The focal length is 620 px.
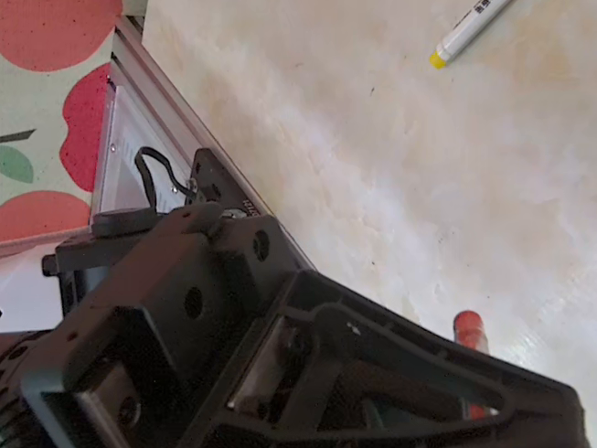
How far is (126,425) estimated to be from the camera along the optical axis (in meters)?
0.137

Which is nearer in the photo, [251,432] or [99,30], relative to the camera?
[251,432]

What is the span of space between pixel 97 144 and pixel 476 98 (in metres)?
0.553

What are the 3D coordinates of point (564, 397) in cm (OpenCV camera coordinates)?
(5.6, 3.4, 12.5)

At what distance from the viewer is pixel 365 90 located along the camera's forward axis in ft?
1.233

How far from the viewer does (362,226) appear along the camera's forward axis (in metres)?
0.394

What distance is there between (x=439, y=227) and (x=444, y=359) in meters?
0.206

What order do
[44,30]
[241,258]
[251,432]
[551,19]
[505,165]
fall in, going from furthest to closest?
[44,30]
[505,165]
[551,19]
[241,258]
[251,432]

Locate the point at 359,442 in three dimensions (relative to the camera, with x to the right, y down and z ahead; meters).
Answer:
(0.013, 0.042, 0.127)

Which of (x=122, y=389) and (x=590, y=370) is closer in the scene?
(x=122, y=389)

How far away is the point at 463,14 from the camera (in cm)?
30.8

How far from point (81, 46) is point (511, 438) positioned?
64.4 cm

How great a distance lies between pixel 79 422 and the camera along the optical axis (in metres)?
0.134

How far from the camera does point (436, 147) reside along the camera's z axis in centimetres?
33.4

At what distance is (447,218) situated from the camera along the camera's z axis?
33.5 centimetres

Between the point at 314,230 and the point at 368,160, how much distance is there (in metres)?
0.076

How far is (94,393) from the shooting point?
0.132m

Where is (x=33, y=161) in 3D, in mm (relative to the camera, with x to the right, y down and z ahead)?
(-296, -68, 722)

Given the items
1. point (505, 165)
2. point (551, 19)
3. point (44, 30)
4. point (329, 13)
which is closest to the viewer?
point (551, 19)

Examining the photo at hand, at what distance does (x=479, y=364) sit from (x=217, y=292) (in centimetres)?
6.5

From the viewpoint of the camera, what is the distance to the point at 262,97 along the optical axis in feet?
1.532

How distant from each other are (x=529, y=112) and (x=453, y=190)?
62mm

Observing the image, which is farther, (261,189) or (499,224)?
(261,189)
